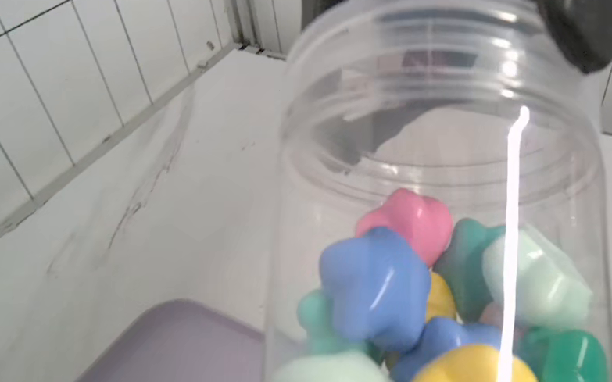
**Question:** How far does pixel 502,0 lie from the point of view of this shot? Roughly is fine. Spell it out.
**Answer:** Eight centimetres

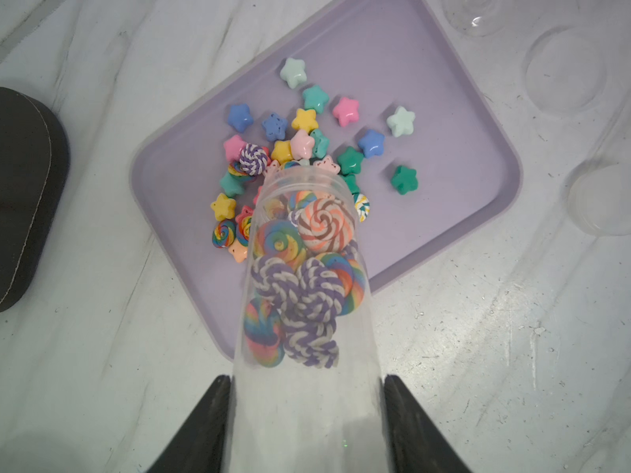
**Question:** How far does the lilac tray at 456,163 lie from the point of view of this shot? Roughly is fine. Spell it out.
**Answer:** Twenty-four centimetres

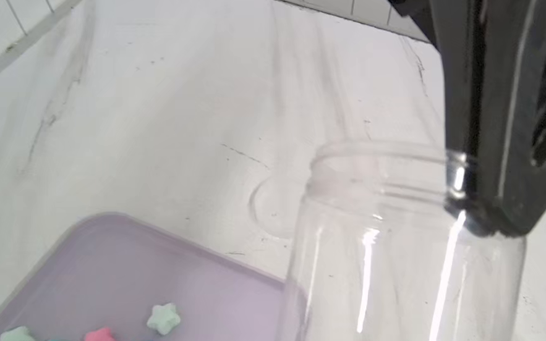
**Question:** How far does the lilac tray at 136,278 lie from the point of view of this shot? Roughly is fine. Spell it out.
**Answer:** Thirty-six centimetres

